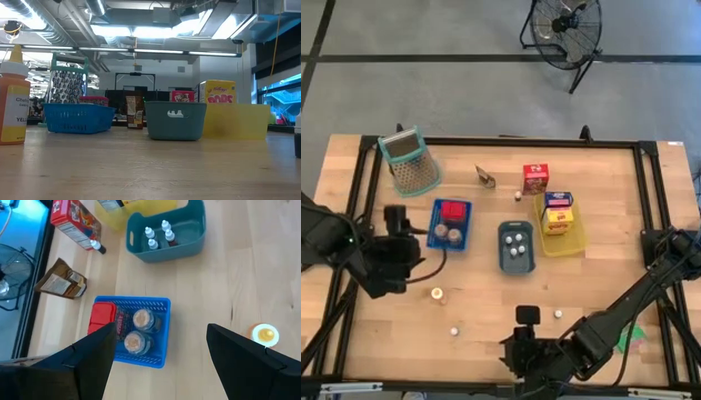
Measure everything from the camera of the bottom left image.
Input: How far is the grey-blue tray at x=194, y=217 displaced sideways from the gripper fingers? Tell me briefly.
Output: About 93 mm to the right.
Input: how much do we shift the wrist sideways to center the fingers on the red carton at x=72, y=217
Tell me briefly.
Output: I'd say 164 mm to the left.
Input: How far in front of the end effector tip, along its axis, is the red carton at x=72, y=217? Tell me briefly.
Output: 331 mm in the pointing direction.
